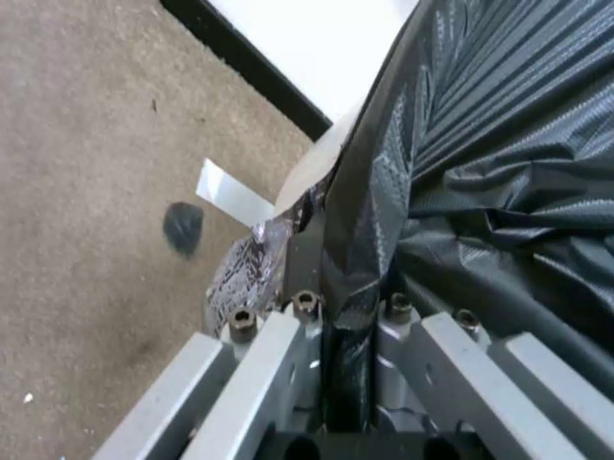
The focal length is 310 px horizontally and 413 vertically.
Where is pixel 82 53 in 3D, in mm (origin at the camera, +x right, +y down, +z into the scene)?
(-295, -177, 407)

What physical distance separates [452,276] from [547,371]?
0.238 feet

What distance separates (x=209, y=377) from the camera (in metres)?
0.080

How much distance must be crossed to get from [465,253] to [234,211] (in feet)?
1.318

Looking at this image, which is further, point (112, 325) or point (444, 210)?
point (112, 325)

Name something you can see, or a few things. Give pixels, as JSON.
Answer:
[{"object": "trash bin", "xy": [314, 169]}]

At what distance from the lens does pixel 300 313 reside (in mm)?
101

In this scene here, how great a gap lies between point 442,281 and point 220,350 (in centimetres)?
10.7

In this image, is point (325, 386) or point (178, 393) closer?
point (178, 393)

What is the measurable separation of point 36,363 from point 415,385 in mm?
388

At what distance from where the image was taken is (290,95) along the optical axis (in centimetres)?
58.6

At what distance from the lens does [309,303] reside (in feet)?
0.335

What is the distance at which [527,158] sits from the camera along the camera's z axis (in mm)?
143

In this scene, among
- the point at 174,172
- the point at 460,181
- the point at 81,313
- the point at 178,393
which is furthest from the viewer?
the point at 174,172

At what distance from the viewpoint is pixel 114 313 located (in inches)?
14.47

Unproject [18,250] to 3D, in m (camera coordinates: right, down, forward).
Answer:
(-0.303, 0.014, 0.324)

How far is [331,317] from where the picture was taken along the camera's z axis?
0.338 ft

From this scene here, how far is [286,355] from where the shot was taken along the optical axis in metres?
0.081
